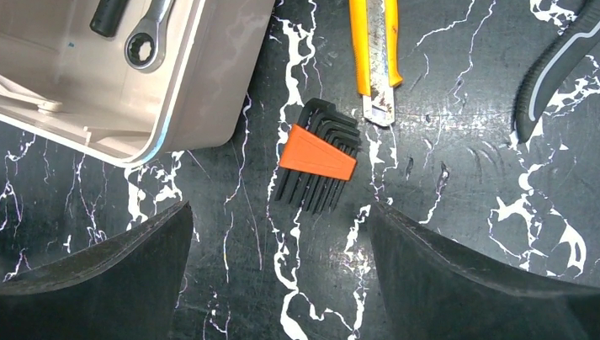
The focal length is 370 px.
### What's the depth of the spot at <220, 215> in this frame (m)?
0.280

### Guess how far the spot at <138, 64> is from the lens. In m, please.
0.282

### How far is the spot at <18, 236> from where the picture was taken (m)?
0.337

### Need depth of the spot at <379, 274> from the camera. In m, please.
0.135

### What's the difference between how far the spot at <195, 188> is and how far the spot at <41, 133> is from the camera (m)?
0.102

### how far is it the spot at <195, 188> to the spot at <18, 236>
In m, please.
0.201

